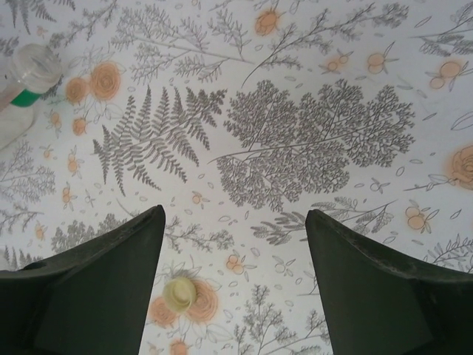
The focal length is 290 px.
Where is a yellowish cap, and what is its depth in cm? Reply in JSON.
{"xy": [179, 293], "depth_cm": 27.0}
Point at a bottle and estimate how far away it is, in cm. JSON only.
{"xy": [33, 70], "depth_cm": 27.6}
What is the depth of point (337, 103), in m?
0.22
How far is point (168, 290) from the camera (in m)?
0.27
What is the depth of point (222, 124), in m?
0.26
